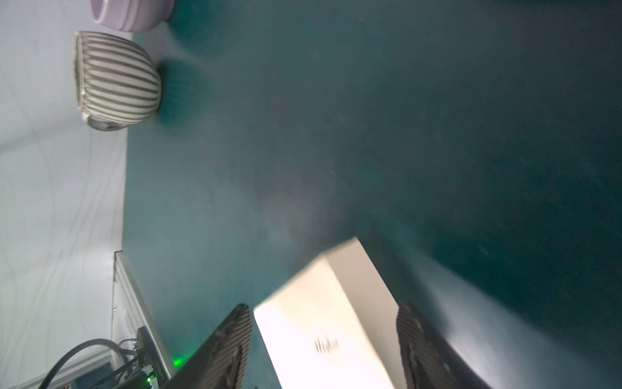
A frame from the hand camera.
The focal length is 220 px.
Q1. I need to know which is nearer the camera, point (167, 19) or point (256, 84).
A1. That would be point (256, 84).

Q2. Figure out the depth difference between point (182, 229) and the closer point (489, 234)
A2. Close to 20.5 cm.

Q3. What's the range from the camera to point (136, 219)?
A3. Approximately 43.4 cm.

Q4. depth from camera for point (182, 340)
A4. Roughly 32.3 cm from the viewpoint.

